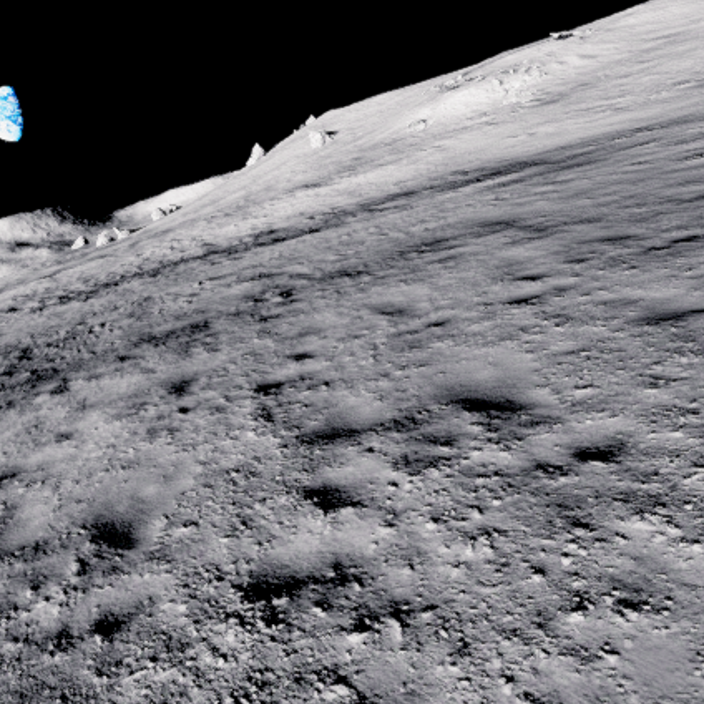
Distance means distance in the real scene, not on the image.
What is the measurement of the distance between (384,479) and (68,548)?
335 cm

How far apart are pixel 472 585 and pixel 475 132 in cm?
4134

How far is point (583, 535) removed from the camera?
383cm

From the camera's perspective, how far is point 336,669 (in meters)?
3.42

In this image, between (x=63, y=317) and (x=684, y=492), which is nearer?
(x=684, y=492)

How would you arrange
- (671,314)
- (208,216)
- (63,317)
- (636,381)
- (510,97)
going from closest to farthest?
1. (636,381)
2. (671,314)
3. (63,317)
4. (510,97)
5. (208,216)

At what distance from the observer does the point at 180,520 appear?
17.7ft

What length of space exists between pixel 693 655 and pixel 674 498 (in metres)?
1.18

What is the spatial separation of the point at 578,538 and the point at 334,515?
1.93 metres

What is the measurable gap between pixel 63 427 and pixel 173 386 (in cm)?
198

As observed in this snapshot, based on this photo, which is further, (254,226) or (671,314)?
(254,226)

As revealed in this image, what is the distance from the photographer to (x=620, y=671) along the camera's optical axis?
117 inches

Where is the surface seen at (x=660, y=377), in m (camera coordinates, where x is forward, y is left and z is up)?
(5.29, -2.89, -0.21)

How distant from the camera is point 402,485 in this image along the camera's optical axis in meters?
4.89

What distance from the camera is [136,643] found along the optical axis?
160 inches

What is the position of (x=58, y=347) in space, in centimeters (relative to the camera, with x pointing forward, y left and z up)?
(1637, 936, 17)

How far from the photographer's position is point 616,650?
121 inches

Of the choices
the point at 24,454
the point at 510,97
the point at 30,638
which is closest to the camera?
the point at 30,638

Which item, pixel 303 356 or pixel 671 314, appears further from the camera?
pixel 303 356

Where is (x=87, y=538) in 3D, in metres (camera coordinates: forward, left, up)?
(5.58, 2.78, -1.93)

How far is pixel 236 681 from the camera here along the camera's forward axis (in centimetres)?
354

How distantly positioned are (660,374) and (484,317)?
2999 millimetres

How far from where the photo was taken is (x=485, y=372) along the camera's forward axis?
6.42m
